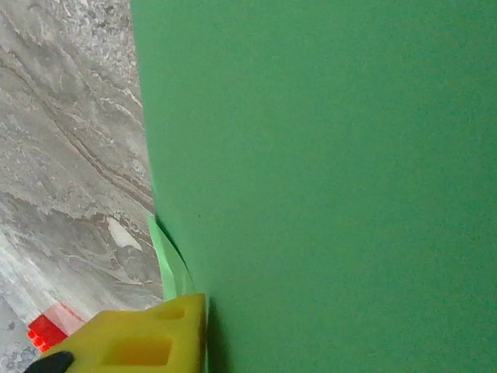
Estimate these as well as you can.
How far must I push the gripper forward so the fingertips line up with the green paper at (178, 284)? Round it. ~3 cm
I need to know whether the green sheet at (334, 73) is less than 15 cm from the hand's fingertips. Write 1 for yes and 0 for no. 1
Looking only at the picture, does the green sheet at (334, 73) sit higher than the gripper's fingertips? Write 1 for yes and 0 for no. 1
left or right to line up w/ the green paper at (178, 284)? Left
